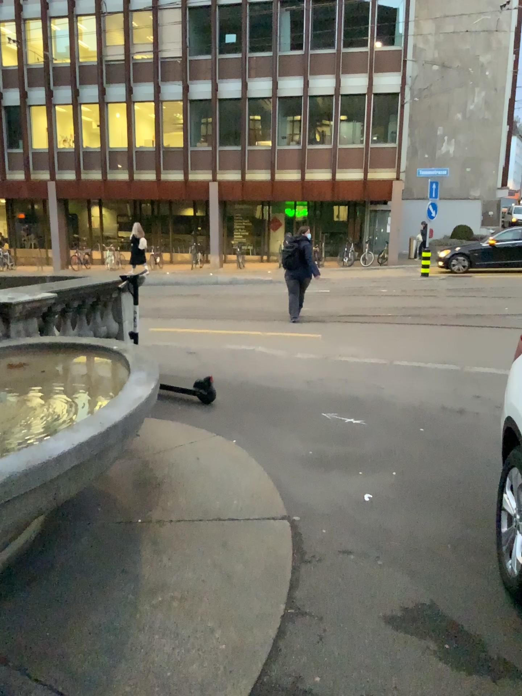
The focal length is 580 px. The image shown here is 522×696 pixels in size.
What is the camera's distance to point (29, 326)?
399 cm

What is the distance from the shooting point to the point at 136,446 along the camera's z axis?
409 centimetres

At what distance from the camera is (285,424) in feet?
15.0

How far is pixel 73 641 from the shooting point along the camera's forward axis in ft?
7.20

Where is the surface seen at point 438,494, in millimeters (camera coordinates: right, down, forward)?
(1043, 906, 3398)

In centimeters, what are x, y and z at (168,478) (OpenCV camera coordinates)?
(-57, 86, 360)

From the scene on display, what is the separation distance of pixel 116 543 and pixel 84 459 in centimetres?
85

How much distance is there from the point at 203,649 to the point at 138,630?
278 millimetres

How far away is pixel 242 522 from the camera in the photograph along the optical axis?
310 cm

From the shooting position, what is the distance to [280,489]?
137 inches

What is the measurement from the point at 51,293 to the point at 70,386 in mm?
858

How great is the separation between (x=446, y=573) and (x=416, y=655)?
581 mm

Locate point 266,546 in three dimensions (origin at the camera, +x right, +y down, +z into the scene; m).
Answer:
(0.03, 1.02, 2.87)

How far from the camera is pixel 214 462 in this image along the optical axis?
3.86 meters

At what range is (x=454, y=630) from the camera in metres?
2.31

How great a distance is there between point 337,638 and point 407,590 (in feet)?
1.55

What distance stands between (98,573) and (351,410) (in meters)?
2.75

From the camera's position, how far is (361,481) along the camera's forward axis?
360cm
